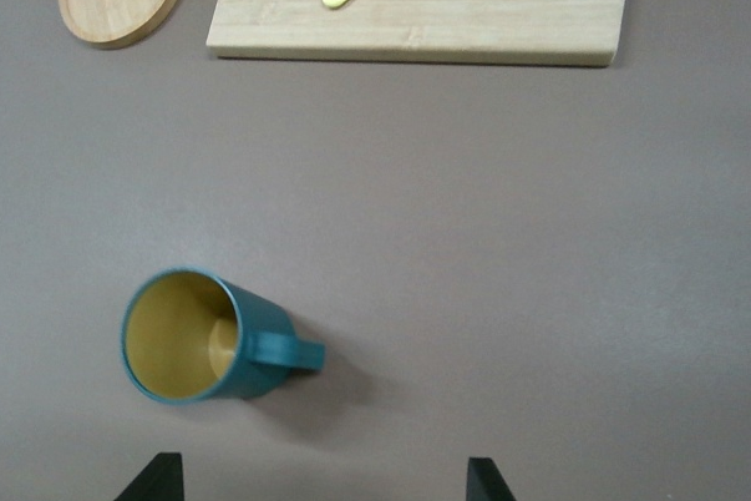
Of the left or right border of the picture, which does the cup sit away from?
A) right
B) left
A)
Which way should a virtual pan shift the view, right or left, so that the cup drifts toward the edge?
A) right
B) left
A)
